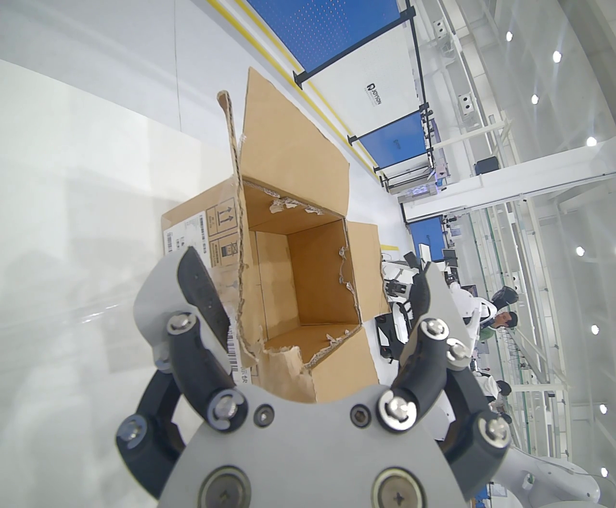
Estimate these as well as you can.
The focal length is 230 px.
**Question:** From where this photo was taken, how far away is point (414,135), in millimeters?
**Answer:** Approximately 3547 millimeters.

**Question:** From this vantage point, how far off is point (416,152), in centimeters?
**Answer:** The camera is 408.2 centimeters from point (416,152).

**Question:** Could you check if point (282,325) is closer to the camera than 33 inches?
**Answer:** Yes.

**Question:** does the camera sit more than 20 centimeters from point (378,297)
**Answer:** Yes.

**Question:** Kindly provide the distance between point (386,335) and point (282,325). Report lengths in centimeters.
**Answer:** Straight line: 282.4 centimeters.

